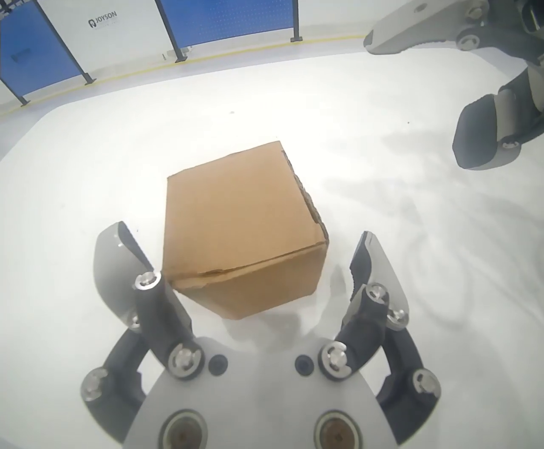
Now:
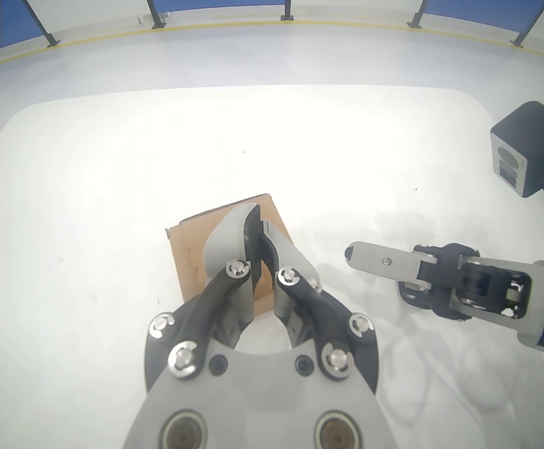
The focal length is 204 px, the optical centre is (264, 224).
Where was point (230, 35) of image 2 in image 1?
[245, 60]
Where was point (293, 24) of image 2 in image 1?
[302, 44]
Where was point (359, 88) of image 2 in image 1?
[348, 55]
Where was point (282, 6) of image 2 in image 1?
[291, 29]
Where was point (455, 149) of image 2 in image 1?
[451, 89]
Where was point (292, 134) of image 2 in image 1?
[279, 94]
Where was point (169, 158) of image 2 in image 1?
[166, 124]
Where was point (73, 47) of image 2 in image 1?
[107, 83]
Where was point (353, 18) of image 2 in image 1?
[361, 30]
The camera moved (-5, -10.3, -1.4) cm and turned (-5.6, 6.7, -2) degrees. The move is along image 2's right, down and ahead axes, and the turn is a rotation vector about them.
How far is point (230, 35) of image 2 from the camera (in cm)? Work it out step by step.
Same point in image 1: (245, 60)
Lens distortion: too large to triangulate
Depth ≈ 205.0 cm
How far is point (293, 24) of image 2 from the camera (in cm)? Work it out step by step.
Same point in image 1: (302, 44)
Lens distortion: too large to triangulate
Depth ≈ 214.6 cm
